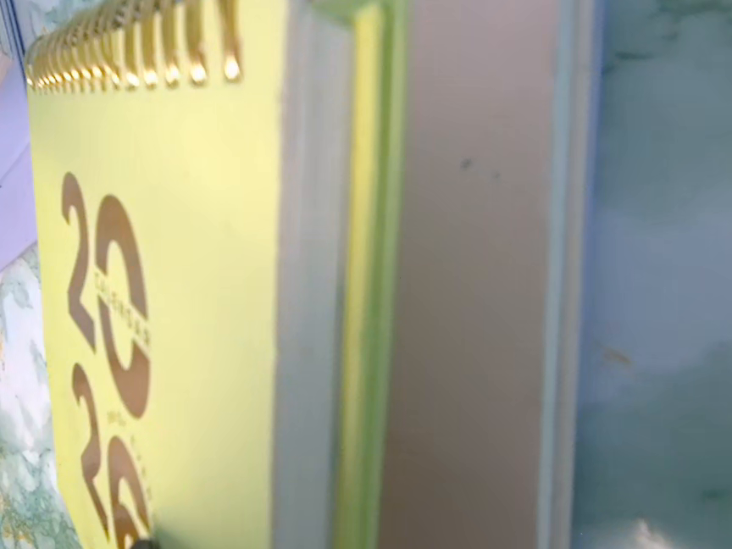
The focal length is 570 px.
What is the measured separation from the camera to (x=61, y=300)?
0.139 meters

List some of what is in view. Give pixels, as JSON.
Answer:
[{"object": "peach calendar", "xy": [476, 279]}]

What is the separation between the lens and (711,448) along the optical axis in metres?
0.108

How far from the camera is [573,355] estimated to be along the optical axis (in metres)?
0.111

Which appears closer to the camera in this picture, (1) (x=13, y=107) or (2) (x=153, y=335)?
(2) (x=153, y=335)

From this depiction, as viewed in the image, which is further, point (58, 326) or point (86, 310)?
point (58, 326)

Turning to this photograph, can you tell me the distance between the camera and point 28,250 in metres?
0.237

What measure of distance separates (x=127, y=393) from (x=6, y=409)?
0.239m

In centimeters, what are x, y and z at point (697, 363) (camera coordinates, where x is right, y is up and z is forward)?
(5.0, -1.3, 10.8)

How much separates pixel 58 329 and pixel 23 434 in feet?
0.546

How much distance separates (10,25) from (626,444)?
0.260 meters

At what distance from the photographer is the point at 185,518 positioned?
0.080 meters

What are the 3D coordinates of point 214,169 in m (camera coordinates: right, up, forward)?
(-0.018, 0.011, 0.063)

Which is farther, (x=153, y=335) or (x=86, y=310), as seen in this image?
(x=86, y=310)

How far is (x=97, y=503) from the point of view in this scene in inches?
4.81

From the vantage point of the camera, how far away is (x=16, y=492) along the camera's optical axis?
28.2 cm

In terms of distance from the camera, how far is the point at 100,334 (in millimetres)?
111
